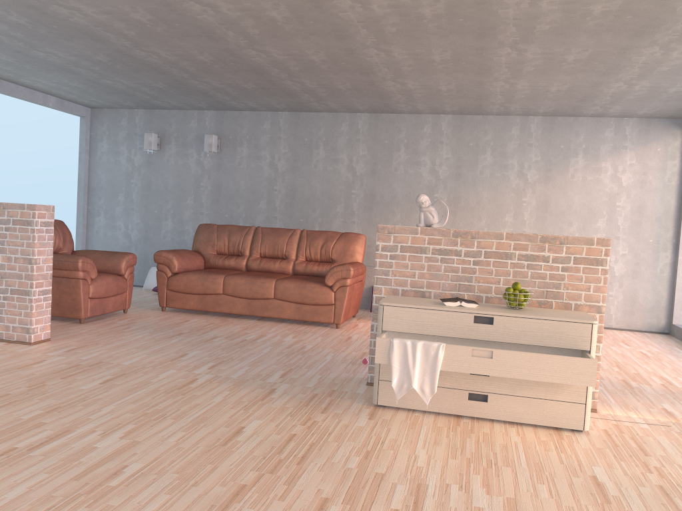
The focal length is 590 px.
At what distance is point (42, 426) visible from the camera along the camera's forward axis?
110 inches

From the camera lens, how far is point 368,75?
18.4 feet

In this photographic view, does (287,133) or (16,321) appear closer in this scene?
(16,321)

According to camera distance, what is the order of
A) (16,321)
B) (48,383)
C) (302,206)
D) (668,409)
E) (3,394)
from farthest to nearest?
(302,206), (16,321), (668,409), (48,383), (3,394)

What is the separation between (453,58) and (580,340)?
2.73 meters

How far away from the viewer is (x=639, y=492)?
247cm

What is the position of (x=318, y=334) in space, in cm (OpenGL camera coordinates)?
(-22, -74, -555)

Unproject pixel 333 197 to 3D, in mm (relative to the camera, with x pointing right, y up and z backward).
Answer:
(-99, 752, -7626)

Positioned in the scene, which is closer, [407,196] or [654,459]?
[654,459]

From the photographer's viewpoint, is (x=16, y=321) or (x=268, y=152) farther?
(x=268, y=152)

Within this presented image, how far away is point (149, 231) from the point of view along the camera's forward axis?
8.22 meters

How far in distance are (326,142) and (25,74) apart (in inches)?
137

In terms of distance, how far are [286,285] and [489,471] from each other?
365 centimetres

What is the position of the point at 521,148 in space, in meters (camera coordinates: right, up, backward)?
(2.17, 1.28, -7.09)

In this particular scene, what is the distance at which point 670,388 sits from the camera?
4.26m

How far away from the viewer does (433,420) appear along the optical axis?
3235 mm

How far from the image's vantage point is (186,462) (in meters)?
2.49

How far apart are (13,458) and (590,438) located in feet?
8.99

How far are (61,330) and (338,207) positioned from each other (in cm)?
371

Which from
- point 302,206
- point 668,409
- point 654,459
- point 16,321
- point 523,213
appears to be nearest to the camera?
point 654,459

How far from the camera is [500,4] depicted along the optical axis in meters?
3.68

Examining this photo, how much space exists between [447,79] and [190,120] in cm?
391

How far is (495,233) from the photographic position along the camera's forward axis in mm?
3663
